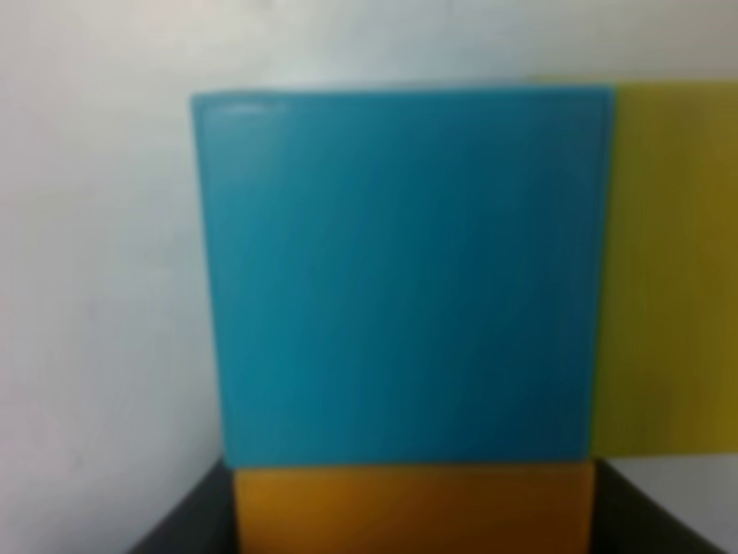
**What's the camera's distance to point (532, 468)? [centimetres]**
I'd estimate 8.6 centimetres.

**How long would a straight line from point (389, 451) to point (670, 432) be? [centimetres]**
Estimated: 3.7 centimetres.

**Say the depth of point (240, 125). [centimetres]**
Around 7.3 centimetres.

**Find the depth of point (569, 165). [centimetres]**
7.6 centimetres or so.

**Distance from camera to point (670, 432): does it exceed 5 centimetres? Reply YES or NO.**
YES

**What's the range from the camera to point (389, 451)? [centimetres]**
Around 8.4 centimetres.

